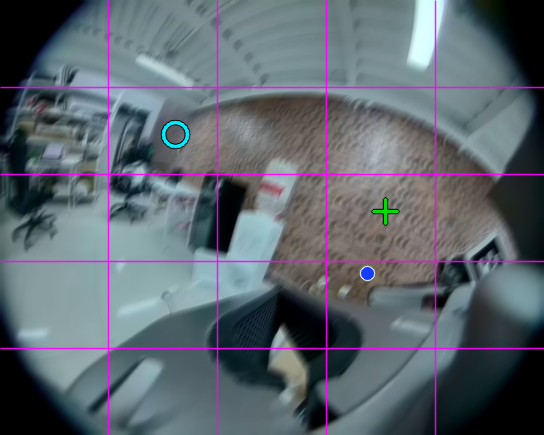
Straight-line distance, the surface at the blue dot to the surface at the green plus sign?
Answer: 2.0 ft
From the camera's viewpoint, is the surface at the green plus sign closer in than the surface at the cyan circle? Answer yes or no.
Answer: yes
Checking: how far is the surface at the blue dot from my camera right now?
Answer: 3.4 ft
